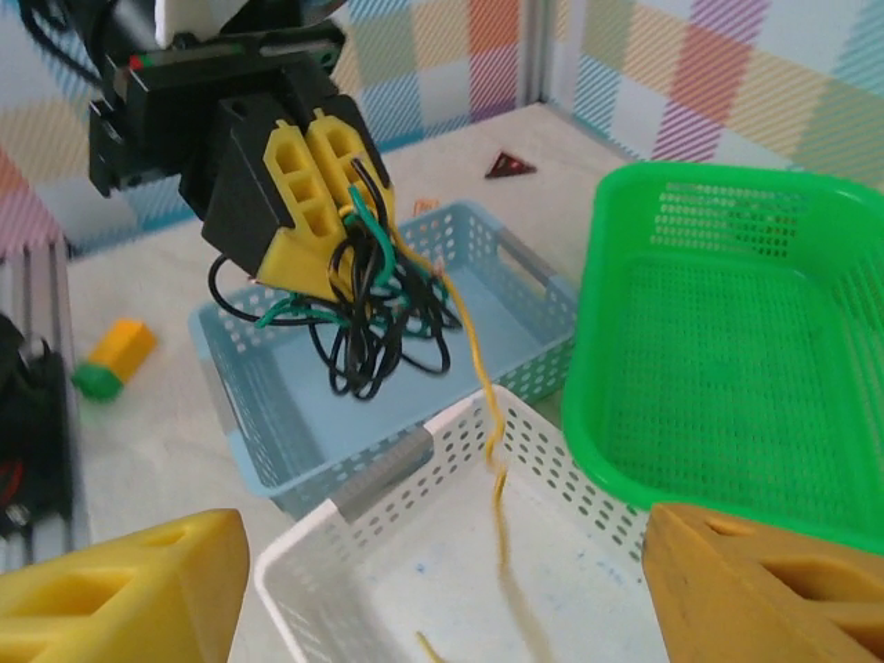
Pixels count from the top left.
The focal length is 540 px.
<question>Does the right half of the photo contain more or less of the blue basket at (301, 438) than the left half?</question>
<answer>less</answer>
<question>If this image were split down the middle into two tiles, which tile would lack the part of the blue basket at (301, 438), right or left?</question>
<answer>right</answer>
